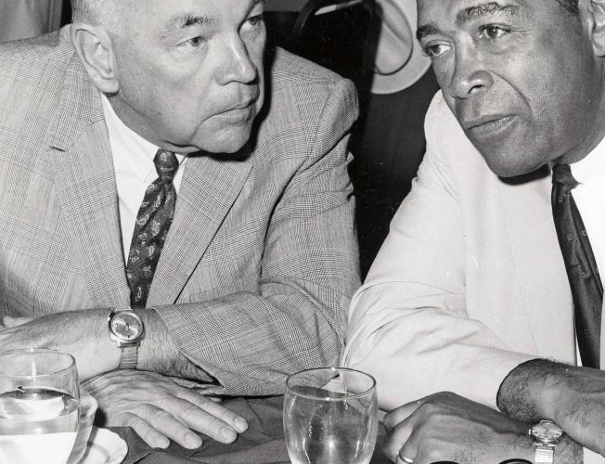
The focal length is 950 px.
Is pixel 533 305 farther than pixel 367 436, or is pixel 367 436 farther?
pixel 533 305

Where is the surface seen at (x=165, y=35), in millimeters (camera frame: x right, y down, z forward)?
(-244, -350, 1703)

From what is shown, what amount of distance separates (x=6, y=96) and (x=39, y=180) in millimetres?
175

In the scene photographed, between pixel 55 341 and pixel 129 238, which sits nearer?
pixel 55 341

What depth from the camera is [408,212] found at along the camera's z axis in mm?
1716

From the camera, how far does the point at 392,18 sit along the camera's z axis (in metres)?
2.89

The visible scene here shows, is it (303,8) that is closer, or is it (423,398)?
(423,398)

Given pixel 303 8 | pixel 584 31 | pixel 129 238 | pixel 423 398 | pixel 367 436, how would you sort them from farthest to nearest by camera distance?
pixel 303 8
pixel 129 238
pixel 584 31
pixel 423 398
pixel 367 436

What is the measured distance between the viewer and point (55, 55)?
6.27 ft

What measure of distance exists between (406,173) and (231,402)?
5.13 feet

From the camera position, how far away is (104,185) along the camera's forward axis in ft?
6.03

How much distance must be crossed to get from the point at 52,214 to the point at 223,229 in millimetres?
327

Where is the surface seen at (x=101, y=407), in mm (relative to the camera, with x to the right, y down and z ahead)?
(-287, 251, 1387)

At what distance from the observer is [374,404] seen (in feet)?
3.14

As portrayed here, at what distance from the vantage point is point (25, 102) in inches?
73.6

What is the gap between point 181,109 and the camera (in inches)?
69.3

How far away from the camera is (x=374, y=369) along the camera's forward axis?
1.51 meters

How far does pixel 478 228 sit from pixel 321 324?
1.10 feet

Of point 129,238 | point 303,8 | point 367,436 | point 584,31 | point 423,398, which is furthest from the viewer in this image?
point 303,8

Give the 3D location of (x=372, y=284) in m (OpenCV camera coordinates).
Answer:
(0.12, 0.09, 1.64)

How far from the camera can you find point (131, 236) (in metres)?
1.91

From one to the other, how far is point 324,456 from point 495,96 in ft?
2.68

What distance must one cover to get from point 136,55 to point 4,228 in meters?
0.42
